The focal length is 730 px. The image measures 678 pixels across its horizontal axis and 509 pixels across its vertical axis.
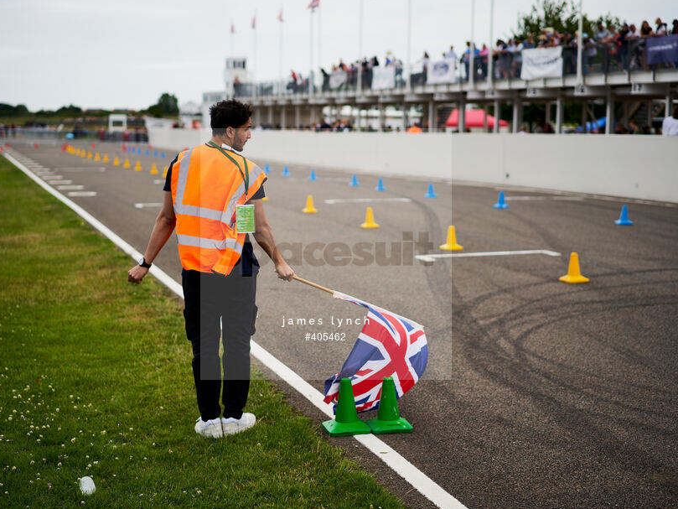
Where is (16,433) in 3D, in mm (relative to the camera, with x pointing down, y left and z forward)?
(1099, 1977, 4411)

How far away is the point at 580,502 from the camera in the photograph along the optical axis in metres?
3.75

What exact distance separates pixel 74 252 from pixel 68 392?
20.3 feet

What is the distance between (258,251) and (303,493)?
8078mm

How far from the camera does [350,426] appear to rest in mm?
4557

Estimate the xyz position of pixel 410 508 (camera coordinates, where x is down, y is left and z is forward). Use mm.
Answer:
(1274, -357, 3646)

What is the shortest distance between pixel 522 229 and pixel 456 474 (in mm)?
10223

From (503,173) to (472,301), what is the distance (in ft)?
56.9

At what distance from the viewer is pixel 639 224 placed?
14.3 meters

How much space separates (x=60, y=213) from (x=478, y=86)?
20.2 m

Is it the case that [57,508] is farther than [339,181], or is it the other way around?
[339,181]

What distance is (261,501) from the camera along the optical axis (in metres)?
3.65

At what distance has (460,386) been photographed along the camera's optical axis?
5.45m

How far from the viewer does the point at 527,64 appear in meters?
27.5

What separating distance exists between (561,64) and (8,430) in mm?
24780

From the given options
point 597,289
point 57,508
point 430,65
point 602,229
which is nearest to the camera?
point 57,508

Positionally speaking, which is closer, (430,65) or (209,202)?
(209,202)

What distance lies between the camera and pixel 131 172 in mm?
30253

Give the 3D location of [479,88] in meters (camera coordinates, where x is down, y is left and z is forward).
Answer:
(-7.01, -5.94, 30.75)

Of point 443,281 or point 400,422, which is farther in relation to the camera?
point 443,281

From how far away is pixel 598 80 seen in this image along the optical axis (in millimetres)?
24517

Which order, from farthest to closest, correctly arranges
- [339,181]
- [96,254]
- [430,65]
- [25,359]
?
[430,65]
[339,181]
[96,254]
[25,359]

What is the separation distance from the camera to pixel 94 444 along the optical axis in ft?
13.9
